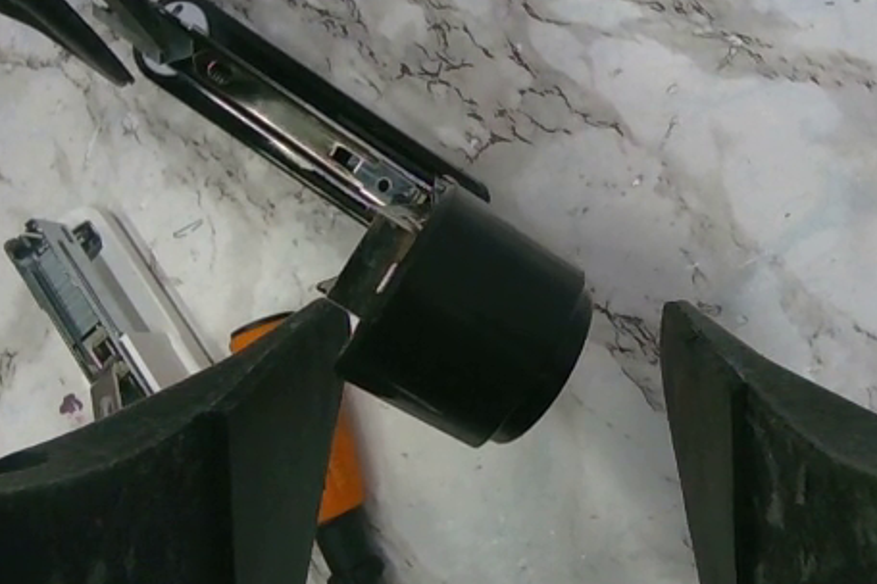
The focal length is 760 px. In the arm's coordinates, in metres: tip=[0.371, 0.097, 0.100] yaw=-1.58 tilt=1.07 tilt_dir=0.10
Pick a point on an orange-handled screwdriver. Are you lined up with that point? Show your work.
Orange-handled screwdriver: pixel (345, 538)
Where the gripper would land if it went straight down: (571, 337)
Error right in the picture ≈ -0.068 m
Error up in the picture ≈ -0.059 m
Picture right, in the arm's axes = (cos(yaw), sin(yaw)) = (cos(-1.58), sin(-1.58)) = (-0.009, -1.000)
Picture up, in the arm's axes = (-sin(yaw), cos(yaw)) = (1.000, -0.009)
Move = error right × picture right + error up × picture up = -0.068 × (-0.009, -1.000) + (-0.059) × (1.000, -0.009) = (-0.058, 0.069) m
New position = tip + move = (0.371, 0.097) + (-0.058, 0.069) = (0.313, 0.166) m
Length of the move = √((-0.058)² + 0.069²) = 0.090 m
Lined up (within 0.02 m)? 0.090 ≥ 0.02, so no
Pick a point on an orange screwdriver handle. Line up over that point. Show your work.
Orange screwdriver handle: pixel (345, 490)
Where the gripper would land if it went straight down: (571, 337)
Error right in the picture ≈ -0.068 m
Error up in the picture ≈ -0.045 m
Picture right, in the arm's axes = (cos(yaw), sin(yaw)) = (cos(-1.58), sin(-1.58)) = (-0.009, -1.000)
Picture up, in the arm's axes = (-sin(yaw), cos(yaw)) = (1.000, -0.009)
Move = error right × picture right + error up × picture up = -0.068 × (-0.009, -1.000) + (-0.045) × (1.000, -0.009) = (-0.044, 0.068) m
New position = tip + move = (0.371, 0.097) + (-0.044, 0.068) = (0.327, 0.165) m
Length of the move = √((-0.044)² + 0.068²) = 0.081 m
Already lined up (within 0.02 m)? 0.081 ≥ 0.02, so no
